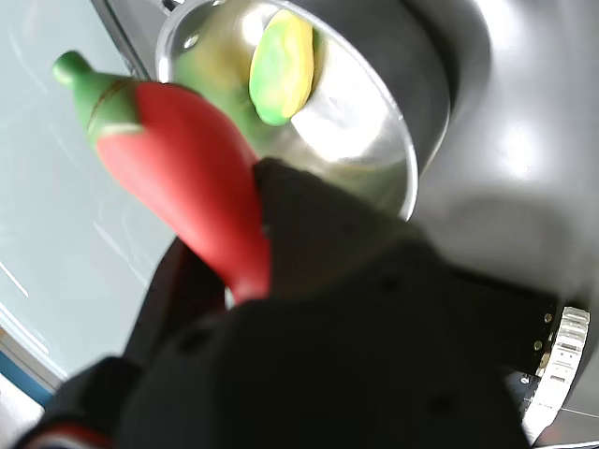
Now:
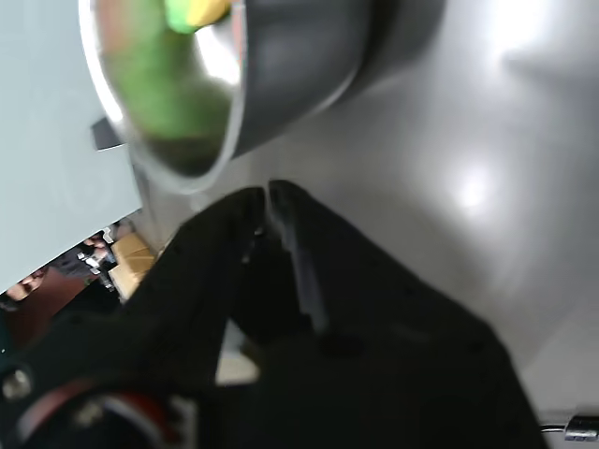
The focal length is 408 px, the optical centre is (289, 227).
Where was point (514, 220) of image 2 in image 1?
[586, 182]
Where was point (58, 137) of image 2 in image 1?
[164, 243]
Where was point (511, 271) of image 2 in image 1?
[595, 218]
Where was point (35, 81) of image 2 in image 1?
[124, 199]
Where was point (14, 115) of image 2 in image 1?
[114, 235]
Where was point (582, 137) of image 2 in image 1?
out of view
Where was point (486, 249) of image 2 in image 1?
[574, 209]
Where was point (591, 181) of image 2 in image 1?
out of view
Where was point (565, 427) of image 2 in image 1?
out of view
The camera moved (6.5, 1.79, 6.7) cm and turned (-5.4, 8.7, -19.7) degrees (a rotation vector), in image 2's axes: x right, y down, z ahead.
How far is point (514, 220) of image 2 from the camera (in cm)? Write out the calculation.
In image 1: (586, 182)
Lens distortion: too large to triangulate
Depth ≈ 18.7 cm
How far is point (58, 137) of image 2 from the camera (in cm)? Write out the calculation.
In image 1: (164, 243)
Lens distortion: too large to triangulate
Depth ≈ 46.9 cm
